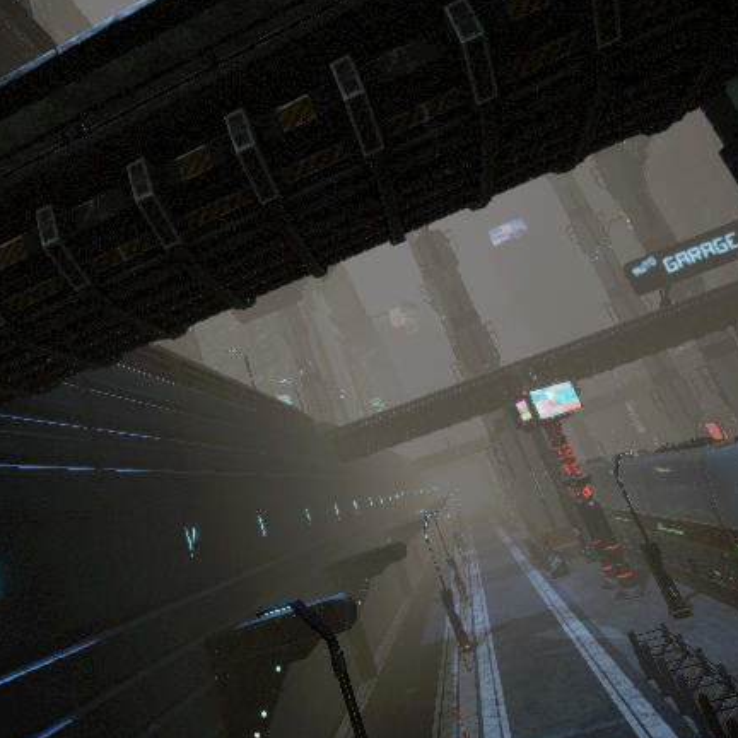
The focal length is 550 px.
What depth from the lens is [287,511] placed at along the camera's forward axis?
22635 millimetres

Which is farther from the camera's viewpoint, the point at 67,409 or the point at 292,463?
the point at 292,463

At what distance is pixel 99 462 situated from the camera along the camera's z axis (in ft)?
36.8

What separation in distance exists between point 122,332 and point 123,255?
187 cm

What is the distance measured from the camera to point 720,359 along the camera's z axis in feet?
140

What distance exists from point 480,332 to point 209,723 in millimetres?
38157

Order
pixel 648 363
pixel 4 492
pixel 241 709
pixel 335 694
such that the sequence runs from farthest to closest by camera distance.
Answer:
pixel 648 363 → pixel 335 694 → pixel 241 709 → pixel 4 492

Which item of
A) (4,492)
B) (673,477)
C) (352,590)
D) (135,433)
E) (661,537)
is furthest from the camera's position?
(661,537)

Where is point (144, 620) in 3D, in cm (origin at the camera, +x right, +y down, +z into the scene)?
(-460, 513, 1065)

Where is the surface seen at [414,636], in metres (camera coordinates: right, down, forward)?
(2.17, 13.75, 28.42)

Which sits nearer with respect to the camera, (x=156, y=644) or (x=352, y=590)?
(x=156, y=644)

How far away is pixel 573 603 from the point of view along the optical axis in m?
25.5

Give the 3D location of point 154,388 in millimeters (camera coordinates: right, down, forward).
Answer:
(-6034, 550, 14692)

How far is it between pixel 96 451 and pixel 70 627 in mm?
3605

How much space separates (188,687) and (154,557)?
2.82 metres

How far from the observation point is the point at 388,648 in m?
27.6

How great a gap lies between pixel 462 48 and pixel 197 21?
2.94 metres

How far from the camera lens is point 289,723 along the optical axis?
1571 centimetres

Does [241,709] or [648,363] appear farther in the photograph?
[648,363]

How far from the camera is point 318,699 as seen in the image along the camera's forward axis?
60.5 feet

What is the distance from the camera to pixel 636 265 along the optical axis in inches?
1287

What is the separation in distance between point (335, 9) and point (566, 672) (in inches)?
753

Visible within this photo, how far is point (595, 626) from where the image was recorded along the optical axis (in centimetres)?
2156
